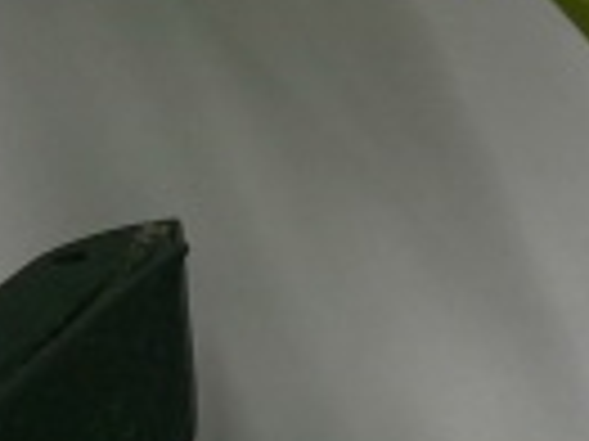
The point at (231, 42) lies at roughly 15.6 centimetres from the camera.
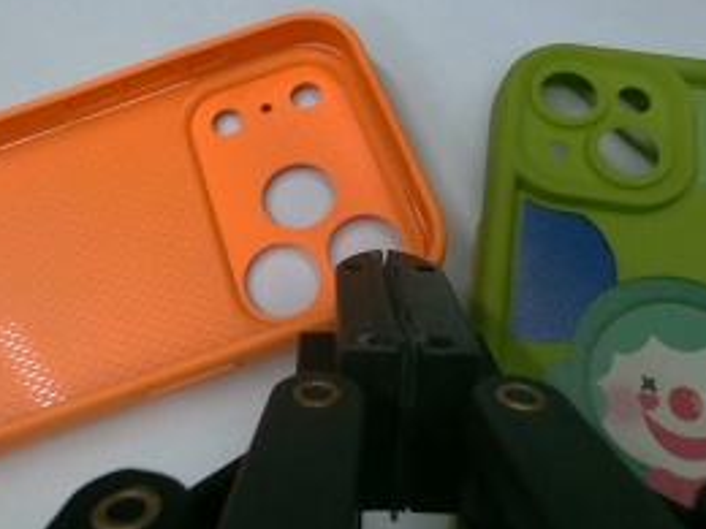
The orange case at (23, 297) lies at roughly 13.0 centimetres from the camera.
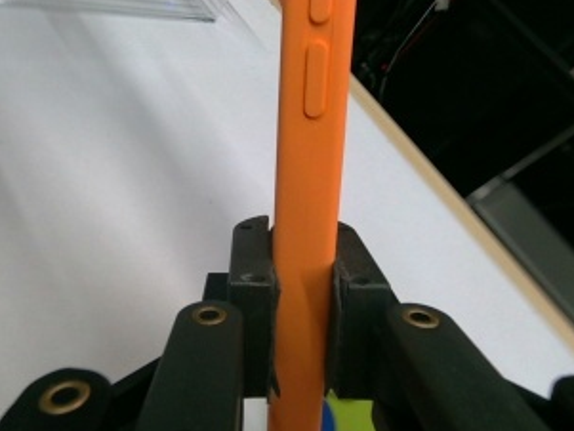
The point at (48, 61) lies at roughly 21.9 centimetres from the camera.
